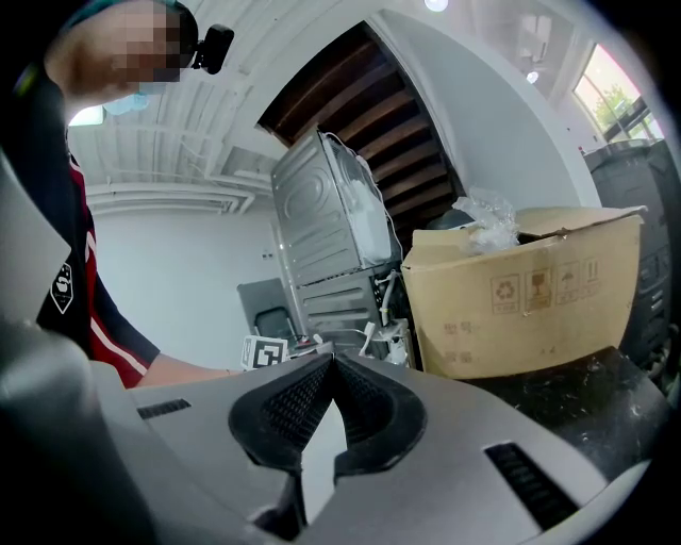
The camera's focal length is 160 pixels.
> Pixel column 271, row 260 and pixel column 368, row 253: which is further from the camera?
pixel column 271, row 260
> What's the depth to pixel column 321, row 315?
851 mm
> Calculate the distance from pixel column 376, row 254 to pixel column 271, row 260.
2033 mm
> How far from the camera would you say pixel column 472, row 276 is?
224 mm
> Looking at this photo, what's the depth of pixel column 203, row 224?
1688 mm
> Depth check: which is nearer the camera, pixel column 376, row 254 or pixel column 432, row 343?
pixel column 432, row 343
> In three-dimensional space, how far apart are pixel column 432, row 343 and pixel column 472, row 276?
171 mm
